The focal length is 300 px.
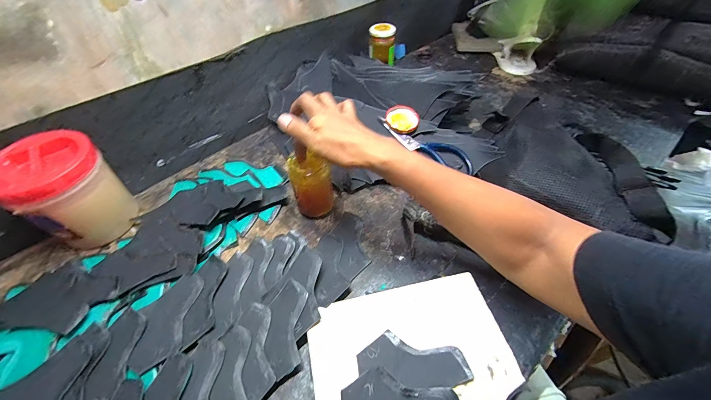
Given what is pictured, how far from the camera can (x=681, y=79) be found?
625 millimetres

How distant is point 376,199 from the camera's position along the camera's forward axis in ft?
1.705

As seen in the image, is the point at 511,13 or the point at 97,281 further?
the point at 511,13

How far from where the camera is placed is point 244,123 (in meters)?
0.673

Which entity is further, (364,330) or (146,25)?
(146,25)

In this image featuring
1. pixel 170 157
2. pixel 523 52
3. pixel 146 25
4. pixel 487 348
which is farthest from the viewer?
pixel 523 52

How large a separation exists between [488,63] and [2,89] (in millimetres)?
970

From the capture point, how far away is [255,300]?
39.3cm

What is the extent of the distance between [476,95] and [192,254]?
0.691m

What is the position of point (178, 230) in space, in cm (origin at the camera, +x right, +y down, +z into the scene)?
(-26.8, 4.6, 45.7)

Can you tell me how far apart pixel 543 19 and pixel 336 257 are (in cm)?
82.8

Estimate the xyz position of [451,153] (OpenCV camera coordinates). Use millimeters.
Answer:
(172, -83, 541)

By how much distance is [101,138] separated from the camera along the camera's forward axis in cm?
51.5

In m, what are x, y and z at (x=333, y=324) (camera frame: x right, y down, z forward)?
(-0.026, 0.149, 0.362)

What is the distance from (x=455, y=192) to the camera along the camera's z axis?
12.83 inches

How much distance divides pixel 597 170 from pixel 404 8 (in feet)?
2.094

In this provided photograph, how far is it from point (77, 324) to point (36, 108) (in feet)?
1.053

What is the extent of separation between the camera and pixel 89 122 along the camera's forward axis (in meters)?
0.492

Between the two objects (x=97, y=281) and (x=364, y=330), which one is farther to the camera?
(x=97, y=281)

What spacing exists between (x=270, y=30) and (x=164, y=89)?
231 mm

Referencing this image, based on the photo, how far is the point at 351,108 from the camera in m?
0.408

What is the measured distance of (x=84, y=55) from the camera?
0.444 metres

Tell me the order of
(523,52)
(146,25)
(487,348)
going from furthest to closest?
(523,52) > (146,25) > (487,348)
